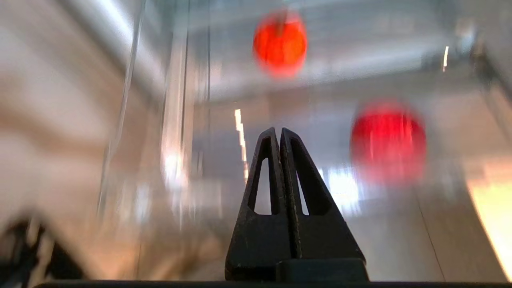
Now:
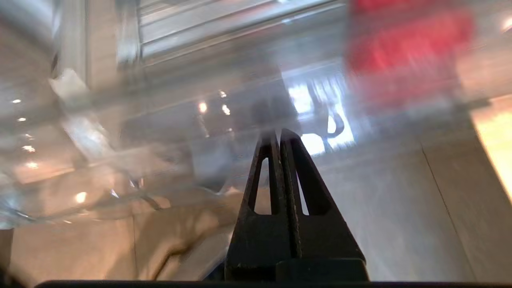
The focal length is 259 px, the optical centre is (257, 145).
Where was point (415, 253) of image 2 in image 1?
out of view
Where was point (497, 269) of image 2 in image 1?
out of view
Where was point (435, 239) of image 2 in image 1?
out of view
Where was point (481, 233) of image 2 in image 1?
out of view
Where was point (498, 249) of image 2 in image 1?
out of view
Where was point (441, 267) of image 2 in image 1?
out of view
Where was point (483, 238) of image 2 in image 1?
out of view
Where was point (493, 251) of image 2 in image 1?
out of view
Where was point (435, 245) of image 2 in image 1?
out of view
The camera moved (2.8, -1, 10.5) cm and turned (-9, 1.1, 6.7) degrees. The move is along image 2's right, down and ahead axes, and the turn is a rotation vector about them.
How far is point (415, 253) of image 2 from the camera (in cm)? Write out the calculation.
Same point in image 1: out of view, so can't triangulate
Estimated depth ≈ 88.3 cm
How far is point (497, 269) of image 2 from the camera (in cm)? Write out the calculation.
Same point in image 1: out of view, so can't triangulate
Estimated depth ≈ 82.9 cm
